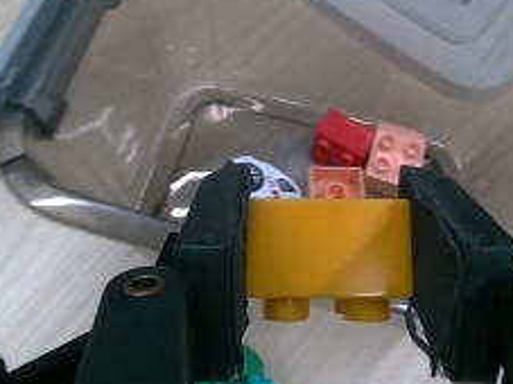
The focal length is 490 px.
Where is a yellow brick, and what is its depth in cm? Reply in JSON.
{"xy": [328, 247], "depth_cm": 9.6}
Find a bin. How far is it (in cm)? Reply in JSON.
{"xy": [87, 208], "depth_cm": 16.4}
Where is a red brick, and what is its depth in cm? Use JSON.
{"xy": [342, 136], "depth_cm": 29.3}
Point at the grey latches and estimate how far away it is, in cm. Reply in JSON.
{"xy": [25, 37], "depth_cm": 20.4}
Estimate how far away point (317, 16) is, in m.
0.268
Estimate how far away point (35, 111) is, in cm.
18.3
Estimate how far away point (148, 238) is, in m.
0.163
